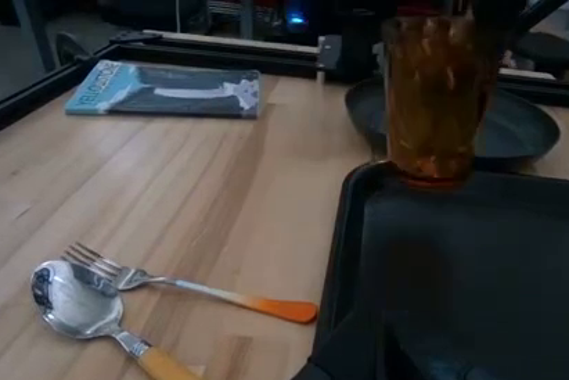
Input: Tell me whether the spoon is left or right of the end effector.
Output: Left!
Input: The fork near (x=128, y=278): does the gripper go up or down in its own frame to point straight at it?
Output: Go down.
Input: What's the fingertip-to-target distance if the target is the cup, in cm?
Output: Roughly 23.0 cm.
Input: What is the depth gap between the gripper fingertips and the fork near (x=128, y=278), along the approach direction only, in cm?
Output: Estimated 17.8 cm.
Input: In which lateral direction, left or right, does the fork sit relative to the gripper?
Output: It's left for the fork.
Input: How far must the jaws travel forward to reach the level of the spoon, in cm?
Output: 13.9 cm.
